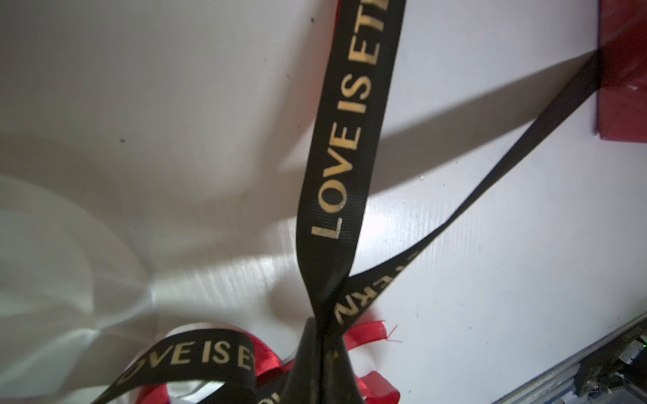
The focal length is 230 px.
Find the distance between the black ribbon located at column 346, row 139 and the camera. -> It's 9.1 centimeters away.
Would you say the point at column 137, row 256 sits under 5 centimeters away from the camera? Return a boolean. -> false
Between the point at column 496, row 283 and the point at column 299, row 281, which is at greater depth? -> The point at column 496, row 283 is more distant.
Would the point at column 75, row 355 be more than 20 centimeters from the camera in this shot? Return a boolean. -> false
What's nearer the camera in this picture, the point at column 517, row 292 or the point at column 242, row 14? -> The point at column 242, row 14.
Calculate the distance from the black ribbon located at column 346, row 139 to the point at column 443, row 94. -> About 6.6 centimeters.
